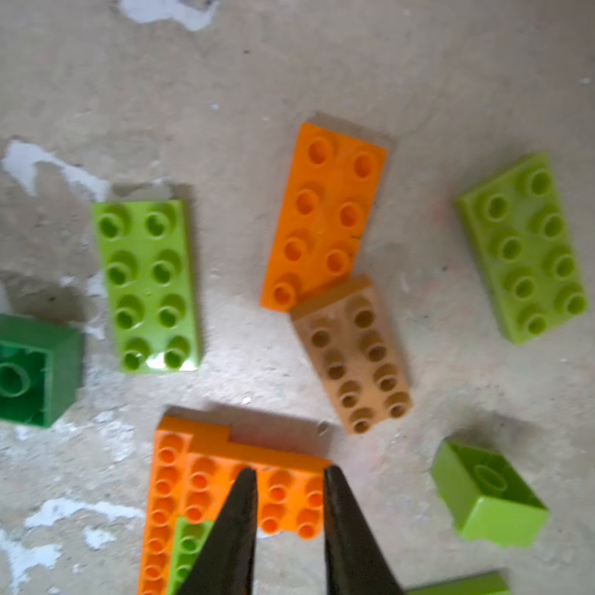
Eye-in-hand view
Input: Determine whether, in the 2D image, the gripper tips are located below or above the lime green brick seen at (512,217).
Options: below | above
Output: below
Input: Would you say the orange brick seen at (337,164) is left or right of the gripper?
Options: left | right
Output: right
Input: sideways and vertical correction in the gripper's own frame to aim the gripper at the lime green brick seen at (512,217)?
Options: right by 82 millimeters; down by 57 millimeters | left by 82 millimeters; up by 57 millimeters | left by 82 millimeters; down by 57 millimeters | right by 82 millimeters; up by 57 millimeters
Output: right by 82 millimeters; up by 57 millimeters
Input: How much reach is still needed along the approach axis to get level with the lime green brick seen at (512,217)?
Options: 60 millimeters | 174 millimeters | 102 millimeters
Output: 60 millimeters
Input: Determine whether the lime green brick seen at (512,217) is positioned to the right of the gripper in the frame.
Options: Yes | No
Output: Yes
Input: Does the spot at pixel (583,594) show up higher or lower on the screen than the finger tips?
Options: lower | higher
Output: lower
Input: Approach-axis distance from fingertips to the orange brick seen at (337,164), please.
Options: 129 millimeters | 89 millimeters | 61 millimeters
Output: 61 millimeters
